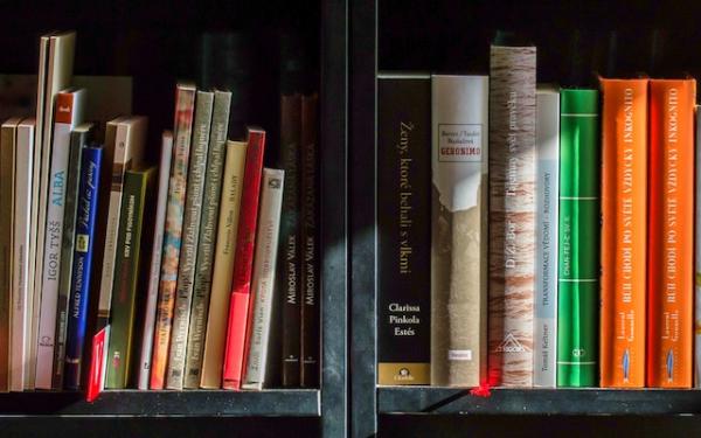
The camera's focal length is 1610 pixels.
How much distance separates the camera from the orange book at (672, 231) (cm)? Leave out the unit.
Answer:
108.5
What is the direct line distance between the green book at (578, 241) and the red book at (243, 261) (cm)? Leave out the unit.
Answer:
22.7
